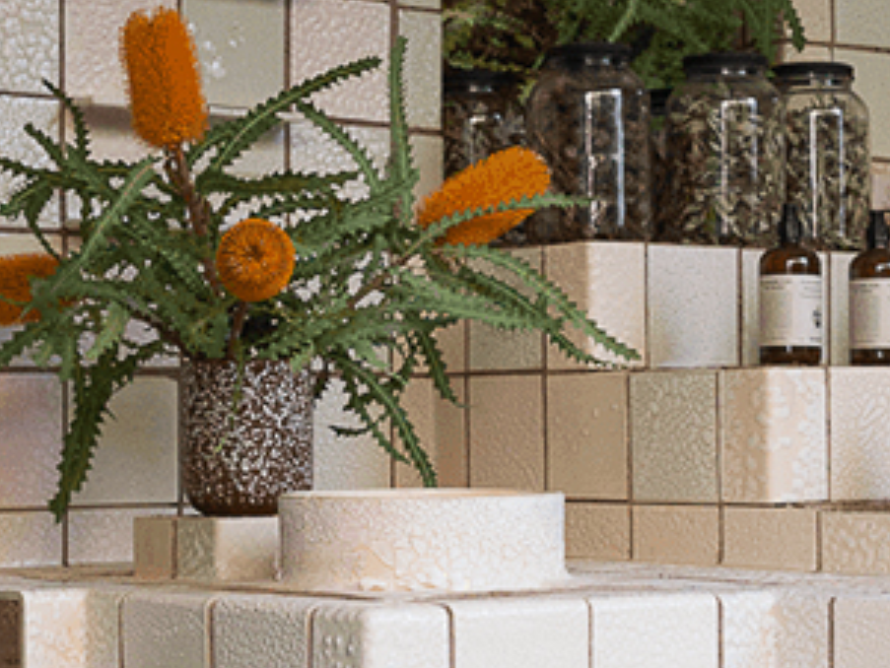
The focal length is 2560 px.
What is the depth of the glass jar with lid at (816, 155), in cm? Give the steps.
Edges: (817, 60), (836, 249)
Physical size ≈ 22.5 cm
Size in pixels = √((836 - 817)² + (249 - 60)²) = 190 px
Depth = focal length · physical size / size in pixels = 2560 · 22.5 / 190 = 303.2 cm
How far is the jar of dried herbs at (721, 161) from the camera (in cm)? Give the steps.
Edges: (730, 51), (719, 244)
Physical size ≈ 22.5 cm
Size in pixels = √((730 - 719)² + (244 - 51)²) = 193 px
Depth = focal length · physical size / size in pixels = 2560 · 22.5 / 193 = 298.4 cm
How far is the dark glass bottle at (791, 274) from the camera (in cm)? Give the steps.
Edges: (791, 200), (791, 365)
Physical size ≈ 17.8 cm
Size in pixels = 365 - 200 = 165 px
Depth = focal length · physical size / size in pixels = 2560 · 17.8 / 165 = 276.2 cm
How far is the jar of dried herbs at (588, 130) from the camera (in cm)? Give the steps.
Edges: (582, 43), (591, 240)
Physical size ≈ 23.0 cm
Size in pixels = √((591 - 582)² + (240 - 43)²) = 197 px
Depth = focal length · physical size / size in pixels = 2560 · 23.0 / 197 = 298.9 cm
